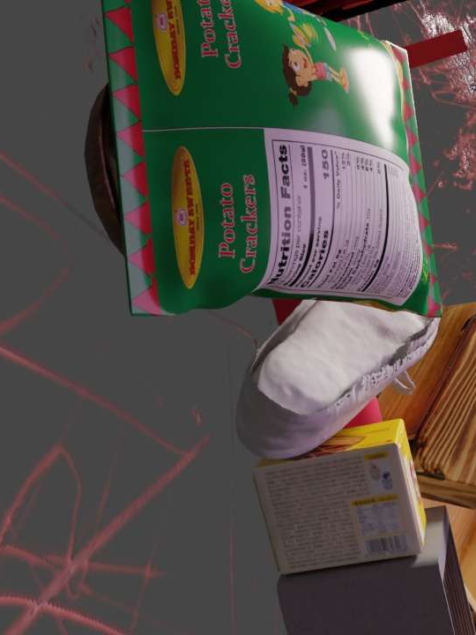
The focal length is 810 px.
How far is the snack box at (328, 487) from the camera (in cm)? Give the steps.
Edges: (263, 519), (417, 483)
Real size ≈ 11.3 cm
Apparent size = √((417 - 263)² + (519 - 483)²) = 158 px
Distance = focal length × real size / apparent size = 810 × 11.3 / 158 = 57.9 cm
